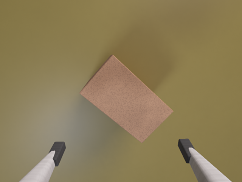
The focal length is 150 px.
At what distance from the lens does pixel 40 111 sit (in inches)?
10.94

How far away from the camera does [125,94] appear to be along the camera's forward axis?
0.18 meters

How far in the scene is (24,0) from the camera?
9.17 inches

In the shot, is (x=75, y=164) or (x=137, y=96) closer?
(x=137, y=96)

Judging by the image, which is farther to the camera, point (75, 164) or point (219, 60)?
point (75, 164)

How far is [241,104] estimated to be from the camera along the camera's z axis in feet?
1.03

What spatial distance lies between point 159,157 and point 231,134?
0.17 meters

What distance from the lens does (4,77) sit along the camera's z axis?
257 millimetres

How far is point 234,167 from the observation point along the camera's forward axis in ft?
1.16

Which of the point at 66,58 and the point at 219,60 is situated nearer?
the point at 66,58

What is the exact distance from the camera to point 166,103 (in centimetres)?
29.7

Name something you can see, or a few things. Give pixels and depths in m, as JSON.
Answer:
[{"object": "box", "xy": [125, 99], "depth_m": 0.186}]

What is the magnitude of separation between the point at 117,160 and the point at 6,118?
23.5 cm

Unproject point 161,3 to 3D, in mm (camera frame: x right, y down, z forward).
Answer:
(70, -151, 252)

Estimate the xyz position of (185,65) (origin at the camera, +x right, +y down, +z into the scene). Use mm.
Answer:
(125, -50, 282)

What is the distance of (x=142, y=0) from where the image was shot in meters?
0.25

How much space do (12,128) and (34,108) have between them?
2.45 inches

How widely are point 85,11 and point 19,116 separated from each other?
0.23 m
